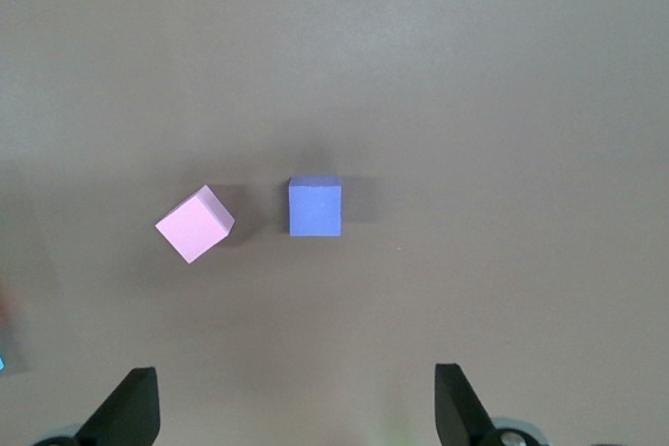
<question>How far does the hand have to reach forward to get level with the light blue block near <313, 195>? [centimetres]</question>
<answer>38.1 centimetres</answer>
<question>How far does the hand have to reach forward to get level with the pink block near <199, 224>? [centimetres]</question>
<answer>37.9 centimetres</answer>
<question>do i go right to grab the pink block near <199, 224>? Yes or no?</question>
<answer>No</answer>
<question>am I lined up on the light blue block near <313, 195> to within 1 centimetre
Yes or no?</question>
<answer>No</answer>
